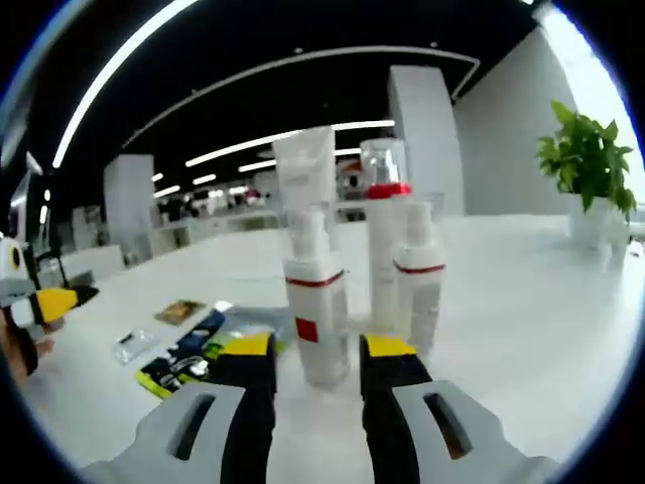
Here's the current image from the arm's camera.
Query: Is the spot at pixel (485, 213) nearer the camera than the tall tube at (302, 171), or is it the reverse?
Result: the tall tube at (302, 171)
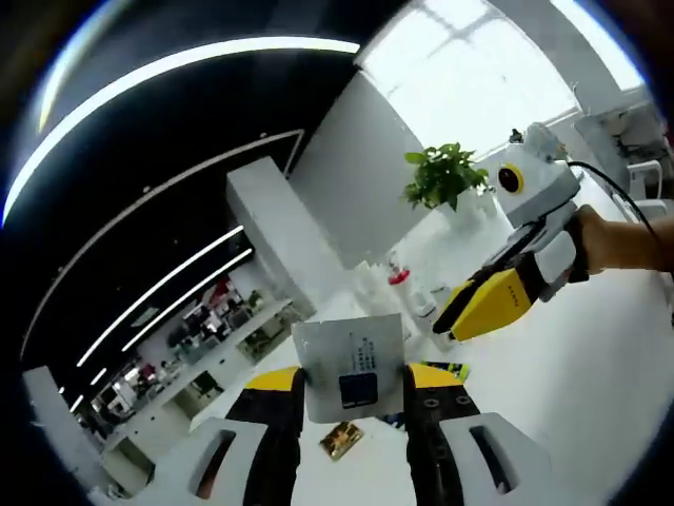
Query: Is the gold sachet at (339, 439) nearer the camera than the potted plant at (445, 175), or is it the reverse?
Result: the gold sachet
